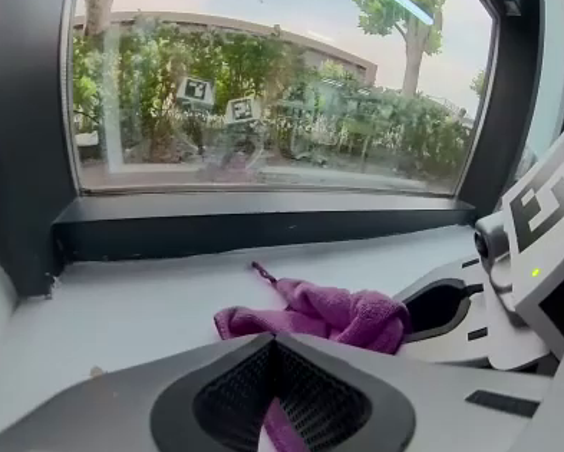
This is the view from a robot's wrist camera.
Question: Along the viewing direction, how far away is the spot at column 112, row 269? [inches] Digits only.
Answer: 8

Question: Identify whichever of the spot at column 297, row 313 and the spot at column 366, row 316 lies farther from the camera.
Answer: spot at column 297, row 313

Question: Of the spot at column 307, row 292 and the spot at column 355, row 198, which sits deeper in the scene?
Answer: spot at column 355, row 198

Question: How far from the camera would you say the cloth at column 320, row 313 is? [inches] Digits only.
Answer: 7

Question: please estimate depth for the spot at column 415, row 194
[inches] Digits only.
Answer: 18

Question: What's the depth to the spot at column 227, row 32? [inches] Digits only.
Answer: 8

